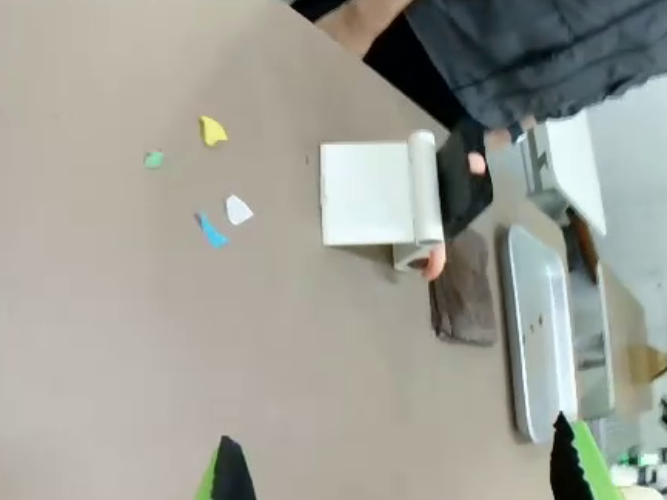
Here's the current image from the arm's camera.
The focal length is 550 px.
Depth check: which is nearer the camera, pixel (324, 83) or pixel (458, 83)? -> pixel (324, 83)
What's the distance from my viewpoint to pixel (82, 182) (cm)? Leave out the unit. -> 33.5
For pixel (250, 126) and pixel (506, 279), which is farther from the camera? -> pixel (506, 279)
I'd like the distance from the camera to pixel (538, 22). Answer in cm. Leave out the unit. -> 67.4
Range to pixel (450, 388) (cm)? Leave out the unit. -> 65.3
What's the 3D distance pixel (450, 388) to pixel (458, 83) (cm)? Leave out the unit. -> 43.3
